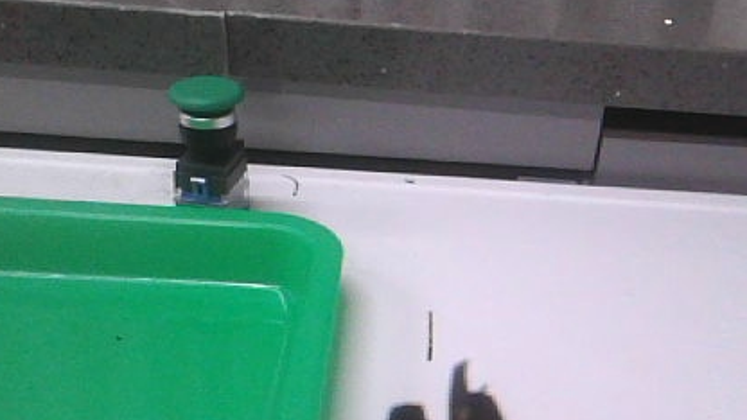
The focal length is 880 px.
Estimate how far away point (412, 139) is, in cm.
55.6
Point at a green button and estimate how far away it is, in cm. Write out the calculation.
Location: (209, 96)
Opposite edges: (171, 96), (243, 96)
Size in the image = 243 − 171 = 72 px
Actual size ≈ 3.5 cm
Distance = focal length × actual size / size in the image = 880 × 3.5 / 72 = 42.8 cm
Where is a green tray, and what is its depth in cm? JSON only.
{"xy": [94, 377], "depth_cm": 36.2}
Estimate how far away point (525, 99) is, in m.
0.526
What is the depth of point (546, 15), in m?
0.552
